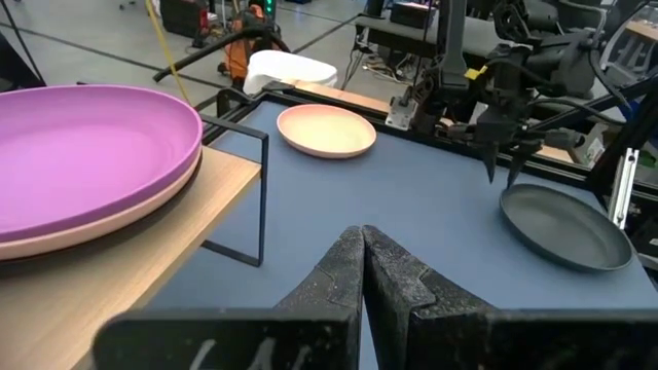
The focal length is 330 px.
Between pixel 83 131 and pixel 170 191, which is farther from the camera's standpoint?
pixel 83 131

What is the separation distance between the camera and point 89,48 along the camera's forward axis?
9.803 ft

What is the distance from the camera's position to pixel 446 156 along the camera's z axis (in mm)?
685

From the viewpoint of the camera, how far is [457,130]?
1.845 feet

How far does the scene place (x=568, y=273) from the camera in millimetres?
464

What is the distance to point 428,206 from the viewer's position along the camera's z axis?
543mm

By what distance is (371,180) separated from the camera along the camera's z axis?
1.901 ft

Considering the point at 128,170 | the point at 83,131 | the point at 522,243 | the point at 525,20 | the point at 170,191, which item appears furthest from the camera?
the point at 522,243

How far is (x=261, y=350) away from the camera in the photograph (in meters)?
0.04

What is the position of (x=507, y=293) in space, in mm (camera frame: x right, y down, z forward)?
(224, 133, 421)

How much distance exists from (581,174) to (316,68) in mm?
1289

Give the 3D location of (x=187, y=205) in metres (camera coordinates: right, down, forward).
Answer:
(-0.110, 0.012, 0.253)

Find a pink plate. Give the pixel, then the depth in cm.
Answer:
[93, 231], 17.3 cm

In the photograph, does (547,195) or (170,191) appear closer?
(170,191)

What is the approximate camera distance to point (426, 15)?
94.0 centimetres

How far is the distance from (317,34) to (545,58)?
13.044ft

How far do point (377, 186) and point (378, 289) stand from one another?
491 mm

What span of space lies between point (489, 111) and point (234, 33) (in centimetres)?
262.5
